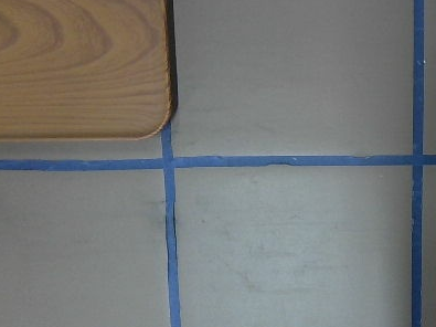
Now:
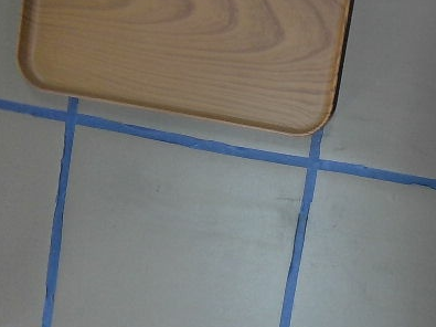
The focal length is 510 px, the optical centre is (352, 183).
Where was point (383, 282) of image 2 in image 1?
[262, 267]
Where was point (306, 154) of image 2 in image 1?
[159, 155]
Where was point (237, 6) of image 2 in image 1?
[60, 22]
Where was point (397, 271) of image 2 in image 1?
[274, 253]
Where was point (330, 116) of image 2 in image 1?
[172, 113]
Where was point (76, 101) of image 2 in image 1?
out of view
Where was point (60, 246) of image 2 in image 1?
out of view
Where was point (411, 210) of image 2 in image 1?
[274, 191]
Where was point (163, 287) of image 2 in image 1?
[51, 313]
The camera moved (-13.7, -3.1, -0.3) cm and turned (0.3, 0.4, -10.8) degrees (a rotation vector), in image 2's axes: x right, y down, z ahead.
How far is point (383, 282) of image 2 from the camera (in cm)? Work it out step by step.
Match in image 1: (262, 267)
Lens distortion: small
Without the rotation = (262, 267) rotated by (-0.3, -0.4, 10.8) degrees = (244, 251)
Disparity in x = 244 - 383 = -139 px
Pixels from centre = 244 - 352 = -108 px
Depth = (focal length × move right - pixels from centre × move ahead) / disparity = (510 × (-13.7) - (-108) × (-0.3)) / (-139) = (-6987 - 32.4) / (-139) = -7019.4 / (-139) = 50.5 cm
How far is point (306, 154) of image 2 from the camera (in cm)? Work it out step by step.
Match in image 1: (159, 155)
Lens distortion: small
Without the rotation = (159, 155) rotated by (-0.3, -0.4, 10.8) degrees = (163, 122)
Disparity in x = 163 - 306 = -143 px
Pixels from centre = 163 - 352 = -189 px
Depth = (focal length × move right - pixels from centre × move ahead) / disparity = (510 × (-13.7) - (-189) × (-0.3)) / (-143) = (-6987 - 56.7) / (-143) = -7043.7 / (-143) = 49.3 cm
